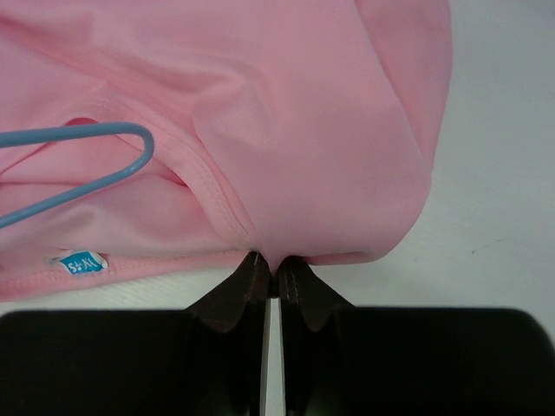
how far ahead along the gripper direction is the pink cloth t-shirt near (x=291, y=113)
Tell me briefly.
Approx. 4.6 cm.

